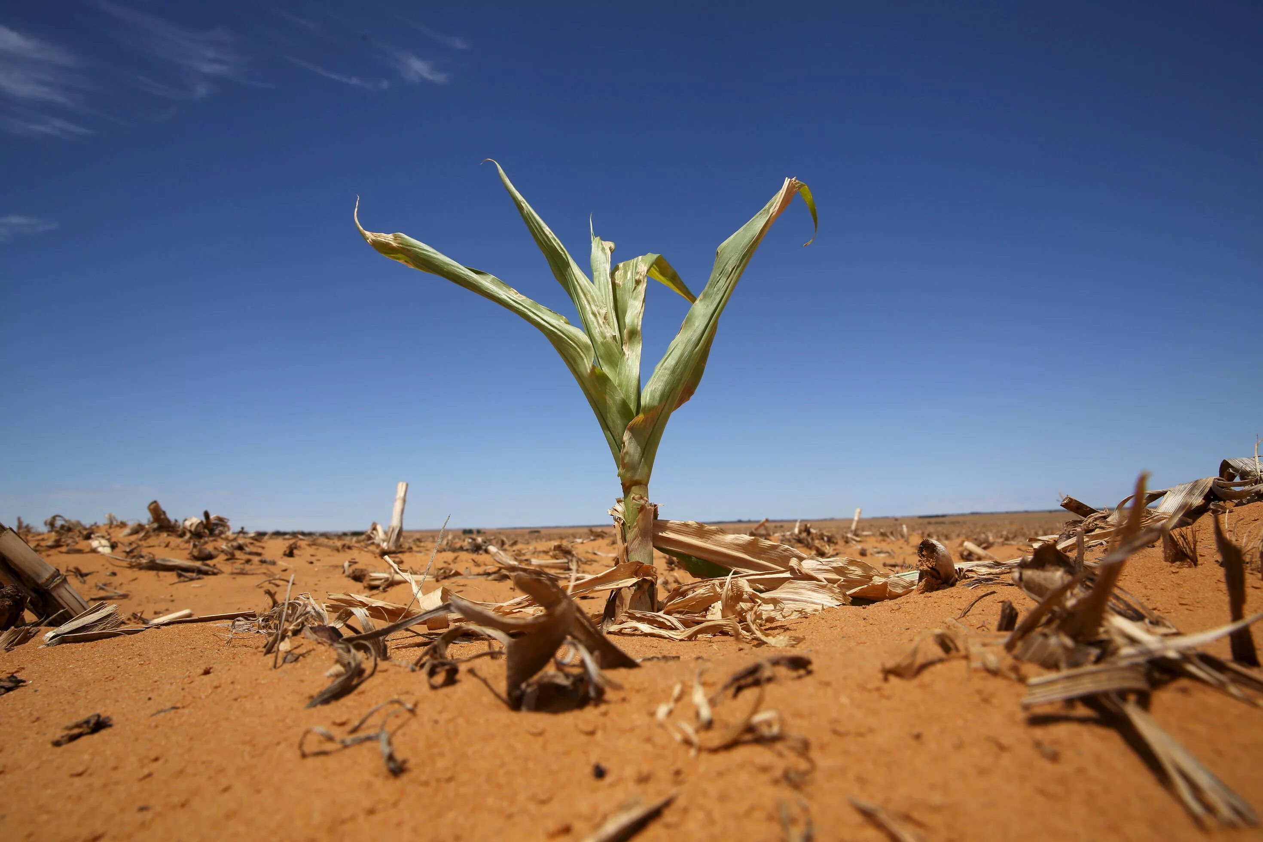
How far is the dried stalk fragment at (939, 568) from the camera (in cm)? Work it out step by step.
Edge pixels: (930, 537), (930, 591)
Actual span ≈ 4.8 cm
Span in pixels = 591 − 537 = 54 px
Focal length ≈ 630 px
Distance = focal length × actual span ÷ span in pixels = 630 × 4.8 ÷ 54 = 56.0 cm
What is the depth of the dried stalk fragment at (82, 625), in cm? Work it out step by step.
Edge pixels: (45, 645), (119, 609)
Actual span ≈ 7.5 cm
Span in pixels = √((119 − 45)² + (645 − 609)²) = 82 px
Distance = focal length × actual span ÷ span in pixels = 630 × 7.5 ÷ 82 = 57.6 cm
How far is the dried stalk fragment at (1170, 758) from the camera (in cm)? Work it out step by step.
Edge pixels: (1101, 697), (1238, 825)
Actual span ≈ 5.4 cm
Span in pixels = √((1238 − 1101)² + (825 − 697)²) = 187 px
Distance = focal length × actual span ÷ span in pixels = 630 × 5.4 ÷ 187 = 18.2 cm
